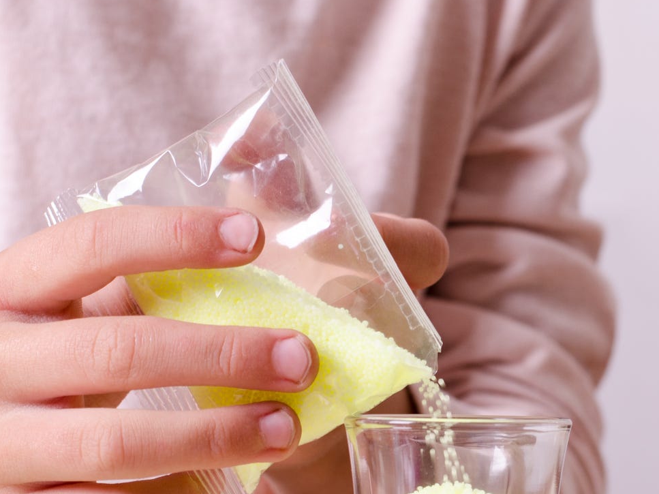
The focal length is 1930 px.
the glass rim at 454,422 depth (from camera) - 391 millimetres
the point at 18,325 depth (from camera) - 410 millimetres
the point at 425,480 depth value - 396 millimetres
Euclidean distance the point at 18,325 to the glass rim at 454,422 - 98 millimetres
estimated depth of the point at 332,358 - 398 millimetres
3D dist the point at 339,282 to the point at 332,358 - 22 millimetres
